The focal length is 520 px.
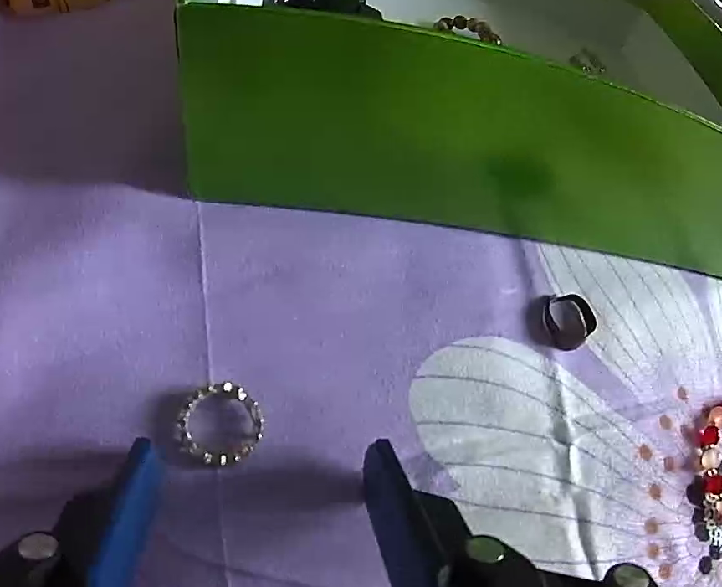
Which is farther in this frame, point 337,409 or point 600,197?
point 600,197

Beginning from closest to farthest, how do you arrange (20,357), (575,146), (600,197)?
(20,357) < (575,146) < (600,197)

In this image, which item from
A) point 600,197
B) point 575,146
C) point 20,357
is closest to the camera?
point 20,357

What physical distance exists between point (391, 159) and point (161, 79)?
0.111 metres

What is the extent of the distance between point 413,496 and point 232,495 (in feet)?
0.162

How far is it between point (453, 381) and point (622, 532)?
77 mm

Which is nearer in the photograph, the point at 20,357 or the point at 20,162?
the point at 20,357

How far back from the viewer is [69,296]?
133mm

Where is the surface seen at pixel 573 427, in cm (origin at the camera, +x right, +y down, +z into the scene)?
(6.9, 4.1, 15.1)

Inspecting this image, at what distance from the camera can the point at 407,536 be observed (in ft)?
0.285

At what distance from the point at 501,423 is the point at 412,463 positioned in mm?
32

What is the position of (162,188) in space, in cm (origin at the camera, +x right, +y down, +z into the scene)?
(-6.5, -3.6, 16.0)

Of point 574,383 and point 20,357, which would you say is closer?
point 20,357

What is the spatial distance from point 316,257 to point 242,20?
0.251 feet

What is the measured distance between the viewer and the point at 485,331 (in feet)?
0.530

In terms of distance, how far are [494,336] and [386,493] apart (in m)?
0.075

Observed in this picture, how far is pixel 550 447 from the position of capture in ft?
0.478

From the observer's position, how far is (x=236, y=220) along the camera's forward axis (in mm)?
160

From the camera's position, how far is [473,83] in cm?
12.6

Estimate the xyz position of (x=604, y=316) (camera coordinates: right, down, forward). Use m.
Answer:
(0.092, 0.008, 0.178)

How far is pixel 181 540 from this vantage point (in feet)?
0.357

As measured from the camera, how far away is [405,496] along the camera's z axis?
9.4 centimetres

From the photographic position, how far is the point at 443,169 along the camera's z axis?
155mm
